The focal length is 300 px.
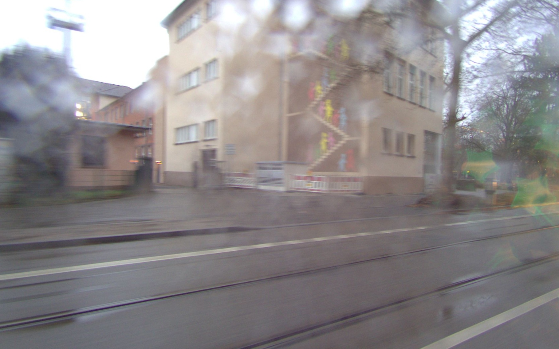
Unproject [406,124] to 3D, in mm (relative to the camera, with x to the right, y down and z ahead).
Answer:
(8969, -3391, 21399)

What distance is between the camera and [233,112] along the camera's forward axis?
811 inches

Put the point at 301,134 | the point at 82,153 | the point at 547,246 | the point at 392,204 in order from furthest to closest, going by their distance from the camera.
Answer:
the point at 301,134, the point at 82,153, the point at 392,204, the point at 547,246

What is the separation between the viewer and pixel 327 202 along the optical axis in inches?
685

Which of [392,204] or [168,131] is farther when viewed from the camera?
[168,131]

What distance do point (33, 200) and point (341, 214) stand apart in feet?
45.7

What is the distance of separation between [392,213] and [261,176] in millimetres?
10459

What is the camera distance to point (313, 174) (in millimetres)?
17519

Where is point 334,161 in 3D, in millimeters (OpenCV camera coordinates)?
(3186, -695, 17441)

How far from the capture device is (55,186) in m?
11.3

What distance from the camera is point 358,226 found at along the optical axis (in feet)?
57.1

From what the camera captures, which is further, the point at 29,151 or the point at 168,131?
the point at 168,131

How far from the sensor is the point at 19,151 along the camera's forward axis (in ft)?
35.1

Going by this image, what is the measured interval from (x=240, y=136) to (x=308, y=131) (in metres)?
4.83

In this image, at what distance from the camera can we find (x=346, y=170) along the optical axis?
17.6 meters

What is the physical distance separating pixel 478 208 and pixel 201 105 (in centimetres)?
1801

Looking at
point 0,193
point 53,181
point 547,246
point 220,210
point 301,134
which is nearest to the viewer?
point 547,246

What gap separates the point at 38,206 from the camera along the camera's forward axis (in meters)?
9.91

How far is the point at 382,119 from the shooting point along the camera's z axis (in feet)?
63.2

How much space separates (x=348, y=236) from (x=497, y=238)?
10.5 metres

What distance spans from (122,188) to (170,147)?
1366 centimetres

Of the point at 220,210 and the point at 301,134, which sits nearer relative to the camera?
the point at 220,210

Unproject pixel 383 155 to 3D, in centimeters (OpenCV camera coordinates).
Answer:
(669, -118, 1943)
